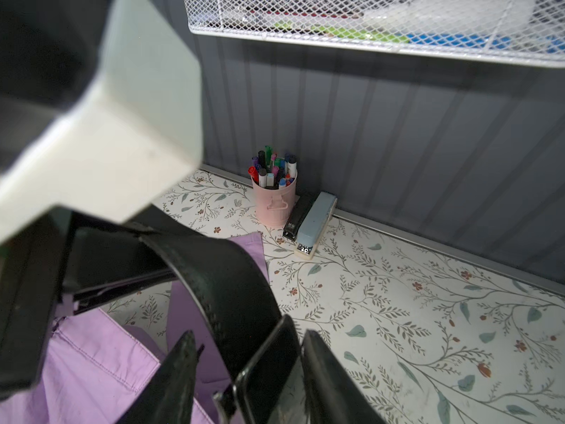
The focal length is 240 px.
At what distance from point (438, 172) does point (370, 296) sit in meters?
0.233

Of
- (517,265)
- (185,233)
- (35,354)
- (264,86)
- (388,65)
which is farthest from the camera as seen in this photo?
(517,265)

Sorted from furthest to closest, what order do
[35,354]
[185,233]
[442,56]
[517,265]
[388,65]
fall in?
[517,265] → [388,65] → [442,56] → [185,233] → [35,354]

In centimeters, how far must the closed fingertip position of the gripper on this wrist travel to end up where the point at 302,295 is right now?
36.9

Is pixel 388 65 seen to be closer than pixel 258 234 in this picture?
Yes

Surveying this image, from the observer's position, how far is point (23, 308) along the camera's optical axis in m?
0.062

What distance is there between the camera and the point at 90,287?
78 mm

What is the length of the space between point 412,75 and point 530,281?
0.405 meters

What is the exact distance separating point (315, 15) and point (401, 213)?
400mm

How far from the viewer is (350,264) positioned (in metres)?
0.491

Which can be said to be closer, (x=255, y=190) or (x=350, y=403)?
(x=350, y=403)

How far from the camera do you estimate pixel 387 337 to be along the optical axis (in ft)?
1.357

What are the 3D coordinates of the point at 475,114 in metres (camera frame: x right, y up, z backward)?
(0.267, 0.128, -0.369)

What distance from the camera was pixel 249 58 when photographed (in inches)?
17.03

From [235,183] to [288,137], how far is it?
192 millimetres

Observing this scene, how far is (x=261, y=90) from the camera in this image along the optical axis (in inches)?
18.39

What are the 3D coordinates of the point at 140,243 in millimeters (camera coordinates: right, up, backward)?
(-64, -13, -99)

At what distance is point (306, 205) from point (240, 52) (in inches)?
12.14

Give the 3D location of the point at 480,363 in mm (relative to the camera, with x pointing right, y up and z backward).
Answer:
(290, -209, -398)

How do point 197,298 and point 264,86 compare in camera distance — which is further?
point 264,86

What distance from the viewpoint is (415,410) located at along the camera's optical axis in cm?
35.9

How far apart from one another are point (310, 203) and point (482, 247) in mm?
335

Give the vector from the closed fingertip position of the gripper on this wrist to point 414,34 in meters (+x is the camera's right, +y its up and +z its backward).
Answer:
(0.135, 0.205, -0.145)

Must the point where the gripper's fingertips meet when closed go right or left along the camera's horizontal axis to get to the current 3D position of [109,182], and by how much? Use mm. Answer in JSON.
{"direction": "left", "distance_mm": 17}

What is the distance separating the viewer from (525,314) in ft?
1.460

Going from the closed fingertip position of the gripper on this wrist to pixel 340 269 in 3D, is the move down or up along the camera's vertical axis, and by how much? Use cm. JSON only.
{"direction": "down", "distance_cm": 5.5}

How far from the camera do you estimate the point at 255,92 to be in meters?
0.475
